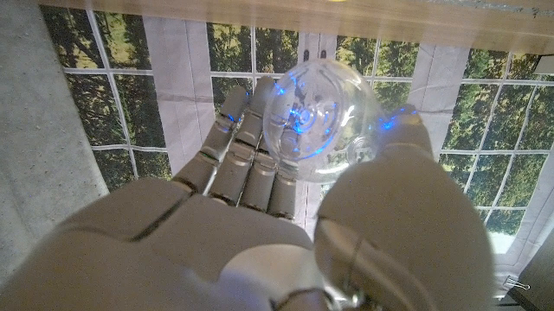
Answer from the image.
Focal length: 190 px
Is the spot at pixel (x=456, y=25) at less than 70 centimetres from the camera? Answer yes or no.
Yes.
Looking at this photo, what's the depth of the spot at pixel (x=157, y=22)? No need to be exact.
47 centimetres.
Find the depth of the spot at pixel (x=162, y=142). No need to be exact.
58 centimetres.
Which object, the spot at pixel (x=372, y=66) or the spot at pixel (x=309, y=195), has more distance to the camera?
The spot at pixel (x=309, y=195).
